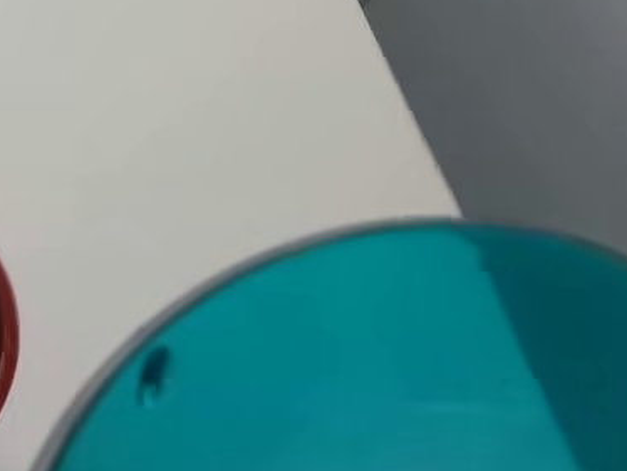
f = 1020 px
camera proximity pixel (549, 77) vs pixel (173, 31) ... pixel (173, 31)
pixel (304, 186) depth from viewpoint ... 39.3 cm
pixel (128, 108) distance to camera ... 37.1 cm
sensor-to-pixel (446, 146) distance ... 57.7 cm
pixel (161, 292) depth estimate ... 34.7 cm
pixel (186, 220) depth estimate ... 36.3 cm
